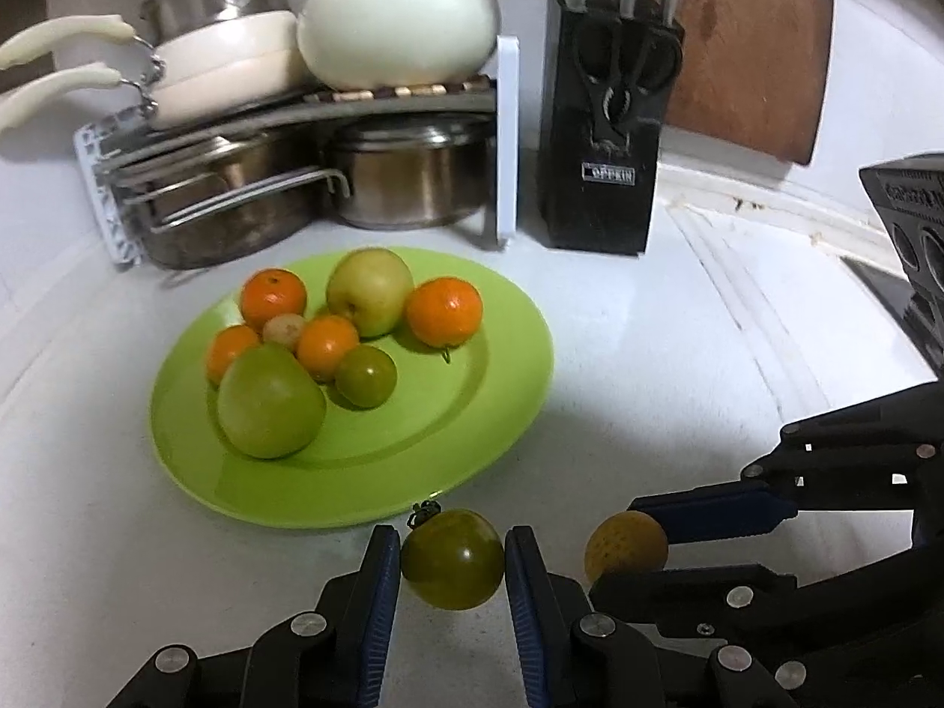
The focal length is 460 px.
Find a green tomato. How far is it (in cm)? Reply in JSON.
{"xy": [367, 374], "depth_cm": 21.1}
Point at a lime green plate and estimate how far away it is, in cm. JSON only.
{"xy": [450, 418], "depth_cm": 21.2}
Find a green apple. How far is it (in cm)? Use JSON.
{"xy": [371, 283], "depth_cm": 23.6}
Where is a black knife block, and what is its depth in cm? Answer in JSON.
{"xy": [596, 174], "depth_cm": 30.2}
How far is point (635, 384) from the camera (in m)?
0.239
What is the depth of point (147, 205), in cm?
30.2
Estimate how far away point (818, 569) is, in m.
0.154
